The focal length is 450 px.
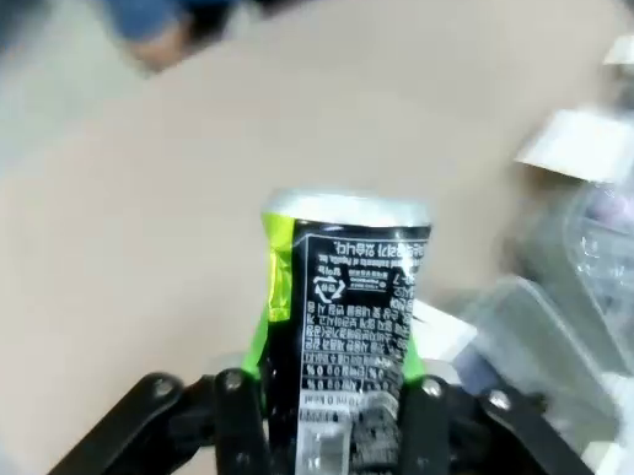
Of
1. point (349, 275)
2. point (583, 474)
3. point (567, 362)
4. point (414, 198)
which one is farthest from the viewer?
point (414, 198)

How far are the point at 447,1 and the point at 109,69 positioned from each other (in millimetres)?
1000

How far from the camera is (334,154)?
16.82 inches

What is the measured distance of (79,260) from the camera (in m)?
0.340

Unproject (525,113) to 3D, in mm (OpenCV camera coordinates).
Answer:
(271, -158, 519)

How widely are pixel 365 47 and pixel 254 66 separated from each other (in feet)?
0.433

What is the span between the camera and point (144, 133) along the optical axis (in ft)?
1.243

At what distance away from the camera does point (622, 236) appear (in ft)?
1.582

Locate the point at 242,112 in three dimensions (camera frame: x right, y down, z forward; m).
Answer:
(-0.071, -0.120, 0.410)

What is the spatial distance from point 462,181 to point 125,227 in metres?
0.343

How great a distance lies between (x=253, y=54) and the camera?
0.426 metres

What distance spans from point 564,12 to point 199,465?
830mm

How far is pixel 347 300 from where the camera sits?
11.3cm

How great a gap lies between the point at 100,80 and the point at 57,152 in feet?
3.069

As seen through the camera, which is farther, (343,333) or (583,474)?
(343,333)

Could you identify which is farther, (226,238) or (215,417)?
(226,238)

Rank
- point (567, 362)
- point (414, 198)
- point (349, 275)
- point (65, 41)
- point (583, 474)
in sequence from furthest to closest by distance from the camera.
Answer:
point (65, 41) → point (414, 198) → point (567, 362) → point (349, 275) → point (583, 474)

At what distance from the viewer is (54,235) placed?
338 mm

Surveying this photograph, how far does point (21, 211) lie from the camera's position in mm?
332

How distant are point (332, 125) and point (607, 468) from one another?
42.9cm

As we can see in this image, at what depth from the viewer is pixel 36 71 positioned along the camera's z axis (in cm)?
106.5

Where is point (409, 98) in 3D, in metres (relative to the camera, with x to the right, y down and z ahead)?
(0.103, -0.152, 0.468)

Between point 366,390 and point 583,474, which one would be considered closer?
point 583,474
